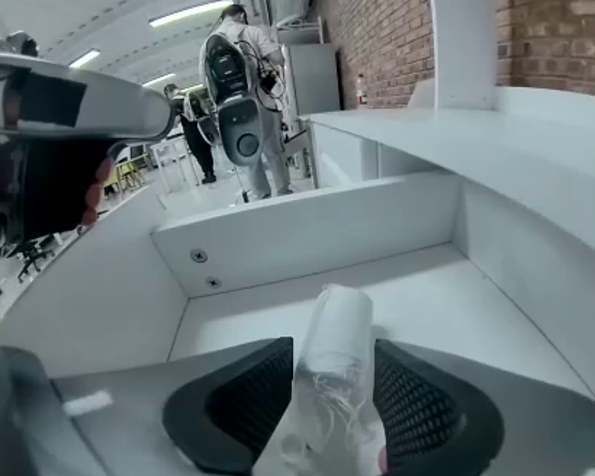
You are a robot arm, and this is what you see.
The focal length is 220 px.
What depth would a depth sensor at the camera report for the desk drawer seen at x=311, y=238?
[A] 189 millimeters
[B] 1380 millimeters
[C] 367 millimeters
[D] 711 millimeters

[A] 189 millimeters

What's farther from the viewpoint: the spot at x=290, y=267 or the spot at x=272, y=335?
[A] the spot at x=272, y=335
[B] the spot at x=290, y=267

[B] the spot at x=290, y=267

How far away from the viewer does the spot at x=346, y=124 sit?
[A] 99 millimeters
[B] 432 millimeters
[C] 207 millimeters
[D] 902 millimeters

[C] 207 millimeters

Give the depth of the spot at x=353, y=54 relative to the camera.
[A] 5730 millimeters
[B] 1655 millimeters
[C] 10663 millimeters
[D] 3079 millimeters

[B] 1655 millimeters

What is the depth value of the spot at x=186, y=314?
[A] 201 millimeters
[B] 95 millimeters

[A] 201 millimeters

